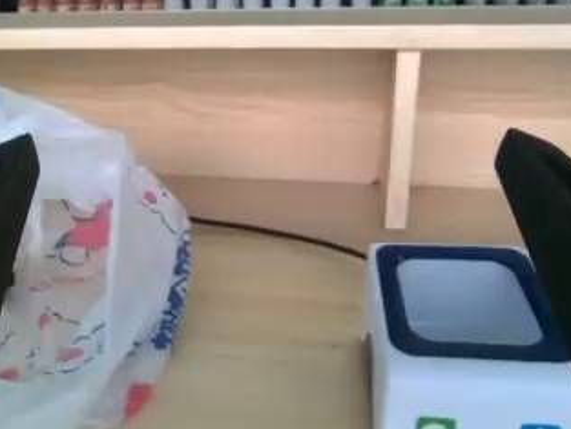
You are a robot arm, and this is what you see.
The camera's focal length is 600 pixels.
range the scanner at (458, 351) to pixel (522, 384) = 3.0 cm.
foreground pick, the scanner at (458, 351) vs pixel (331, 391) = The scanner at (458, 351).
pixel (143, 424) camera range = 35.3 cm.
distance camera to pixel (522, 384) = 29.0 cm.
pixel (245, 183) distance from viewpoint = 62.8 cm.
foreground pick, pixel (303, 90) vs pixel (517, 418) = Pixel (517, 418).
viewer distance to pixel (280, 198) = 60.2 cm.
